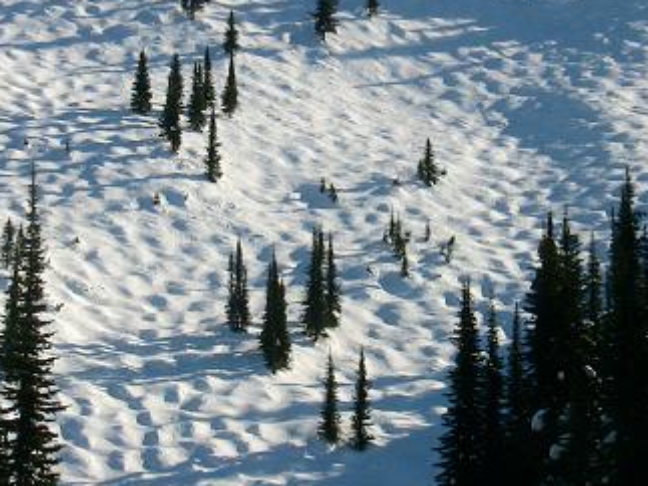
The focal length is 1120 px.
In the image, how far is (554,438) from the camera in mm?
44412

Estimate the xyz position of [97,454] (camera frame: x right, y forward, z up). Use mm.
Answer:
(-15304, 76295, -14244)

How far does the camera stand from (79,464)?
246 feet

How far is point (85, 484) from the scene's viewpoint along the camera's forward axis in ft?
238

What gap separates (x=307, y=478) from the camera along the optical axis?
76143mm

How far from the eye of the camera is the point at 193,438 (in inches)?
3143

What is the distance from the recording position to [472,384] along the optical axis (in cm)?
5181

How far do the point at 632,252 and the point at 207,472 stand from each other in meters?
39.3

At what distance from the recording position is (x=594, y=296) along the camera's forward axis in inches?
2112

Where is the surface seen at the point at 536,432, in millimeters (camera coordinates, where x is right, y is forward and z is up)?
(8697, 46385, -7729)

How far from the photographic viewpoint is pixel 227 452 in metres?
78.5

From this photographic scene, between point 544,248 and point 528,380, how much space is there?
574 cm

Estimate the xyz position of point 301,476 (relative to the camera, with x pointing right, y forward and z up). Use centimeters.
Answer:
(-149, 7645, -1571)

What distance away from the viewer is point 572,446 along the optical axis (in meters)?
41.0
